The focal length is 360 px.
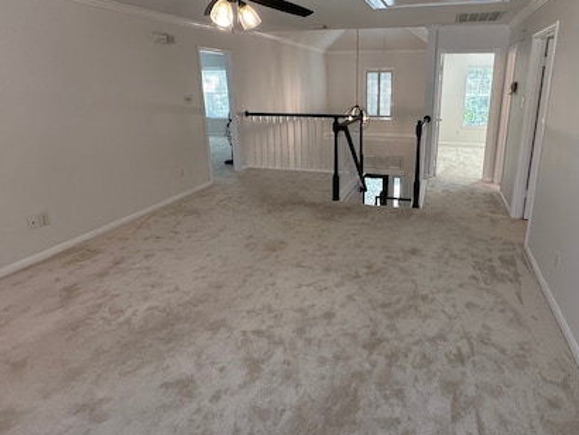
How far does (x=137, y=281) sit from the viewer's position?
320 centimetres

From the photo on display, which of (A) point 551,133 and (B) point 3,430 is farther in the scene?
(A) point 551,133

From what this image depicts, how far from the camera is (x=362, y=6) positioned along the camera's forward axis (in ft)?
11.8

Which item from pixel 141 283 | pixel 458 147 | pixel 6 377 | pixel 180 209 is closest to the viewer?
pixel 6 377

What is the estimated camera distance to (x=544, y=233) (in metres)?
2.58

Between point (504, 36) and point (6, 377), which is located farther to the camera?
point (504, 36)

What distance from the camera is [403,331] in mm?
2303

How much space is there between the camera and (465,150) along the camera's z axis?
7.71 metres

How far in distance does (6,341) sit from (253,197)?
3001mm

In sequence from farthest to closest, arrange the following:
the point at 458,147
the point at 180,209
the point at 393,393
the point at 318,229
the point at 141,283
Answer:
the point at 458,147, the point at 180,209, the point at 318,229, the point at 141,283, the point at 393,393

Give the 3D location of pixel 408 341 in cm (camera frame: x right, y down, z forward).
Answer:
(76, 75, 221)

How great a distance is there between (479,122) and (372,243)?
6.42 m

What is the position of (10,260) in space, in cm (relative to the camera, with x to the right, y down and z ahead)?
(-223, 32, 349)

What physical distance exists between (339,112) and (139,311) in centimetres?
892

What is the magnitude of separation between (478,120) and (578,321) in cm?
741

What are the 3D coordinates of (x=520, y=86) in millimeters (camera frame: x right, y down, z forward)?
(2751, -1554, 3742)

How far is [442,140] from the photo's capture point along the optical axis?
848cm

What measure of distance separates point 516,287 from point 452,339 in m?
0.88

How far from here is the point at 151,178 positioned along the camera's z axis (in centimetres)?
477

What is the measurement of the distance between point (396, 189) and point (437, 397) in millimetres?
6209

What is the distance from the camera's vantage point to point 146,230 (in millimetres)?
4228

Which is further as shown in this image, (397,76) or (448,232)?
(397,76)

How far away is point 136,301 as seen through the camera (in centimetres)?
294
